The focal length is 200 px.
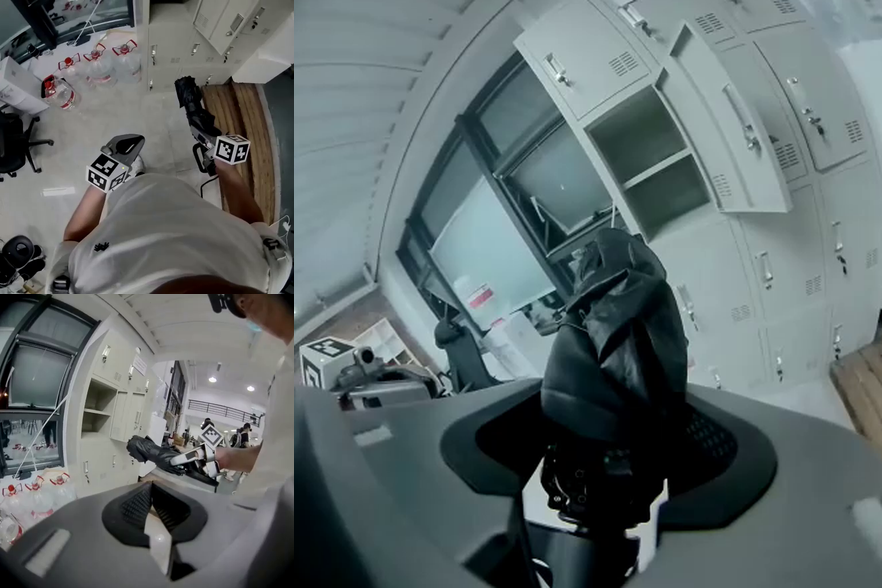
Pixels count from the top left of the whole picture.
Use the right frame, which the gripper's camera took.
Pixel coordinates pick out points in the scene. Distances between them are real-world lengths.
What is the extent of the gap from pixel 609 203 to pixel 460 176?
1.563 metres

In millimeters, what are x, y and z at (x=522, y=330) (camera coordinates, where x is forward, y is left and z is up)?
(1518, 501, -276)

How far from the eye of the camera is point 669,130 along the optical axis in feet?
2.261

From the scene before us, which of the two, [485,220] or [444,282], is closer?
[485,220]

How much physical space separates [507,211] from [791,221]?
67.49 inches

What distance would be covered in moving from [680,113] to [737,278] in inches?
21.10

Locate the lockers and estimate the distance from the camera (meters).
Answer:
(768, 284), 0.519 meters

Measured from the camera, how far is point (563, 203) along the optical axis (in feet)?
5.156

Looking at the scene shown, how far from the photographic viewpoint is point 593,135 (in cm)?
57.4

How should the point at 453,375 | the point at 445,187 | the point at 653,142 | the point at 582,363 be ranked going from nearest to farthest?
the point at 582,363 → the point at 653,142 → the point at 453,375 → the point at 445,187

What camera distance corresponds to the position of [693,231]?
0.544 meters

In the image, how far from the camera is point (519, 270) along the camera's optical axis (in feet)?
6.150

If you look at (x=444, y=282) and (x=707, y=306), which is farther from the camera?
(x=444, y=282)

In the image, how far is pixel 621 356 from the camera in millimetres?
89

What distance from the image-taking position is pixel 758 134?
222mm

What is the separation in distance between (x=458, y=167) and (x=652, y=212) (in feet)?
6.579

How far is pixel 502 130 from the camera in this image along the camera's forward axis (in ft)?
4.555

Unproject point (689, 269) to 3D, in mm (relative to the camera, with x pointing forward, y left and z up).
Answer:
(606, -331, 78)
